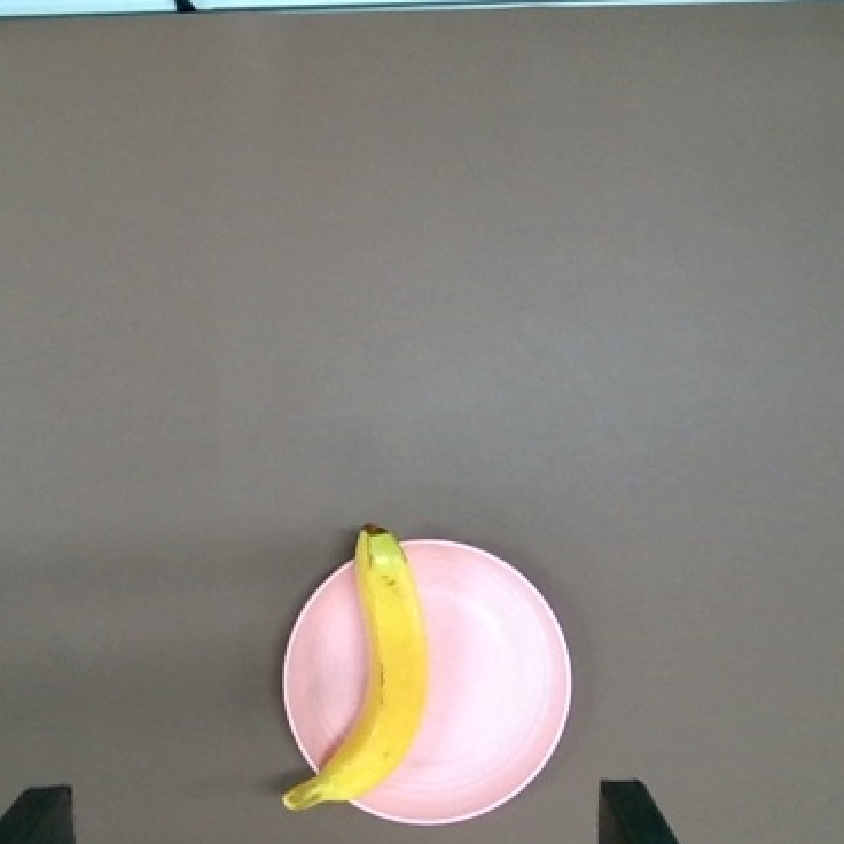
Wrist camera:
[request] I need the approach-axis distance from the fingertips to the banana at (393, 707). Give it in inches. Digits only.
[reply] 15.8
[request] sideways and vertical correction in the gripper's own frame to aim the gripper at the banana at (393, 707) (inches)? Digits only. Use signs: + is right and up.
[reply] (0.5, -5.5)
